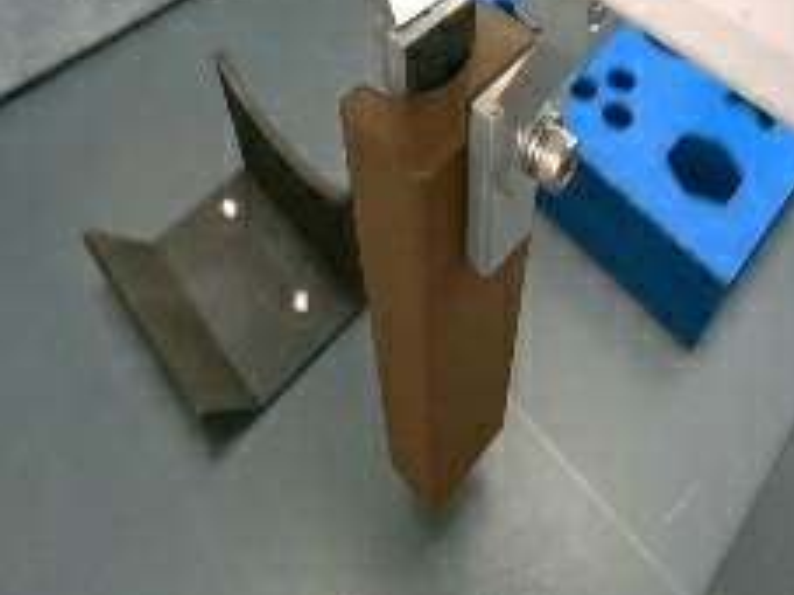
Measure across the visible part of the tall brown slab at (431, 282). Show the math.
Physical size ≈ 13.6 cm
Edge pixels: (425, 502), (438, 89)
Size in the image = √((438 - 425)² + (502 - 89)²) = 413 px
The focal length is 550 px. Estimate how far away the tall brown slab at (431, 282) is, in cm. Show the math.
Distance = focal length · physical size / size in the image = 550 · 13.6 / 413 = 18.1 cm
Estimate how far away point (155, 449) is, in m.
0.289
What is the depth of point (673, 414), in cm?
30.1
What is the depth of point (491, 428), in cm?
24.0
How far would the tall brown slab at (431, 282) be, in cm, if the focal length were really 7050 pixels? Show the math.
Distance = focal length · physical size / size in the image = 7050 · 13.6 / 413 = 232.2 cm
